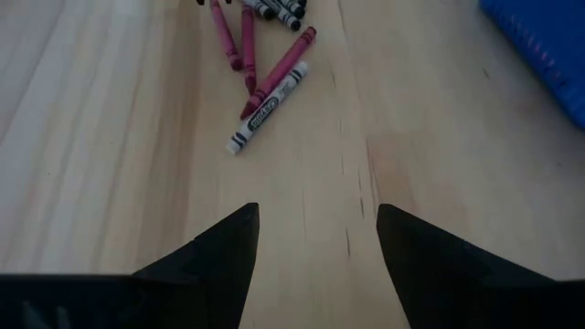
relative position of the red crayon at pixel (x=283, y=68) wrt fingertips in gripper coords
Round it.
left 0.02 m, up 0.05 m, forward 0.12 m
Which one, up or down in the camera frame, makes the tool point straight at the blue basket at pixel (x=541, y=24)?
up
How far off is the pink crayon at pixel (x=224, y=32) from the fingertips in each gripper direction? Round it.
left 0.07 m, up 0.08 m, forward 0.16 m
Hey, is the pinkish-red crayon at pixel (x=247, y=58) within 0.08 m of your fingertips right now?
no
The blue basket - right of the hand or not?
yes
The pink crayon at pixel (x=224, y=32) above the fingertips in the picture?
yes
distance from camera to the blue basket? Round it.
0.17 m
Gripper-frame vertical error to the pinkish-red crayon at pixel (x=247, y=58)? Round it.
up 0.06 m
